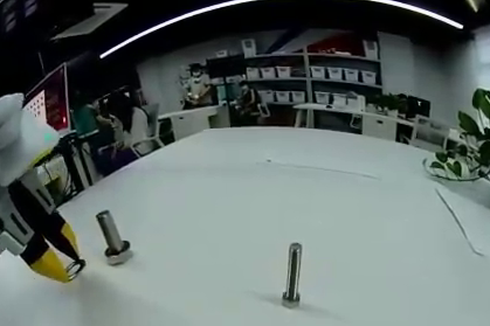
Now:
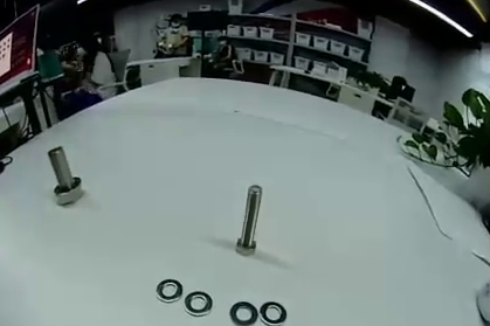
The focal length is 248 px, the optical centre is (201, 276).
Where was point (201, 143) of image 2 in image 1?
[240, 198]
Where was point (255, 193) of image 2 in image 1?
[296, 250]
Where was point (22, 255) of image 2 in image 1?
[77, 311]
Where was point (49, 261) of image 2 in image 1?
[104, 318]
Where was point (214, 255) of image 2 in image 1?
[262, 310]
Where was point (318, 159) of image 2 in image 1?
[351, 201]
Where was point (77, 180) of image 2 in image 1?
[126, 243]
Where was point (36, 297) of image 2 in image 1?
out of view
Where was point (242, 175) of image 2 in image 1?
[282, 229]
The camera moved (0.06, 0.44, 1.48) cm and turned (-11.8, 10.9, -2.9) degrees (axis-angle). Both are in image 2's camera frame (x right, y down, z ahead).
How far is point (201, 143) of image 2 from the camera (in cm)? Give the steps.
Same point in image 1: (240, 198)
Lens distortion: too large to triangulate
Depth by eye ≈ 34.2 cm
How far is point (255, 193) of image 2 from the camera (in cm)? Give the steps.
Same point in image 1: (296, 250)
Lens distortion: too large to triangulate
Depth by eye ≈ 15.8 cm
